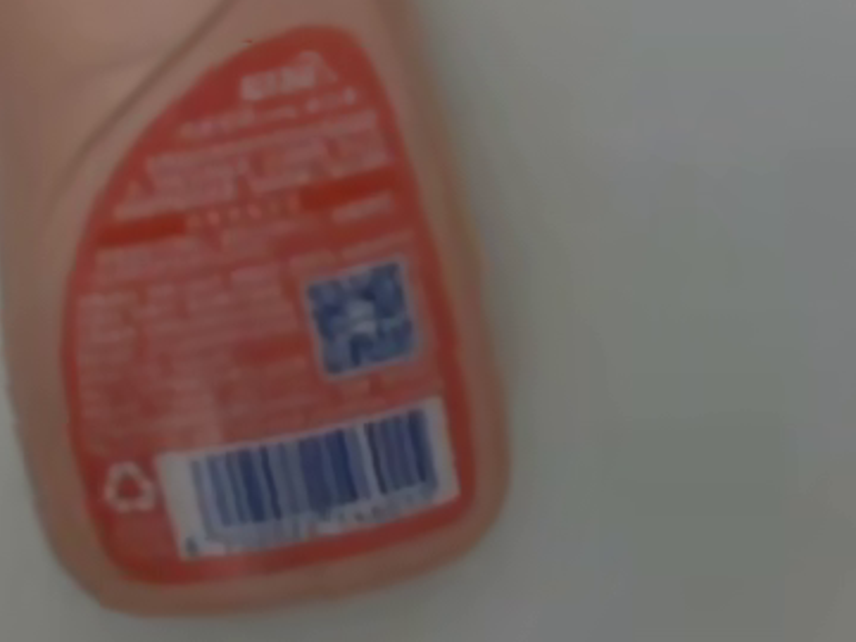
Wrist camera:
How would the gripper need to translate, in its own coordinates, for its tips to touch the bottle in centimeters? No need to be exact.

Left 1 centimeter, up 2 centimeters, forward 4 centimeters.

